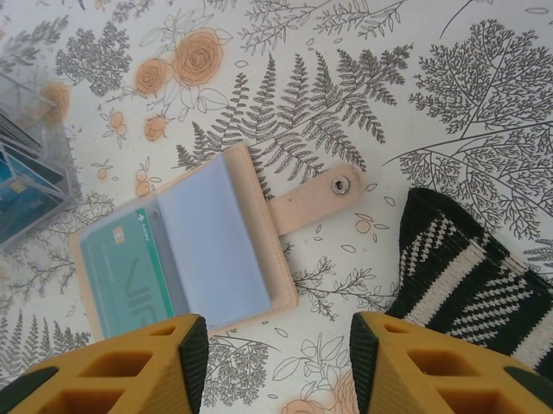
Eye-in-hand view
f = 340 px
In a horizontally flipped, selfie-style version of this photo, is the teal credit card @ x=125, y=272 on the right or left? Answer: right
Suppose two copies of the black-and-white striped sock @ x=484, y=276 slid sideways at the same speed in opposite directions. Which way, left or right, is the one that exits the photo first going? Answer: right
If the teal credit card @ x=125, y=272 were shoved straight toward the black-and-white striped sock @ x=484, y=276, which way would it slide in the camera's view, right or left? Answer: right
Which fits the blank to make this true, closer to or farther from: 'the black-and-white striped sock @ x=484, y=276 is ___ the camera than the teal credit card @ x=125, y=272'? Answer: closer to
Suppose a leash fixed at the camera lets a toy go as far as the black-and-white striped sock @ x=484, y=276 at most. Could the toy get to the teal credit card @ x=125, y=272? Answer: no
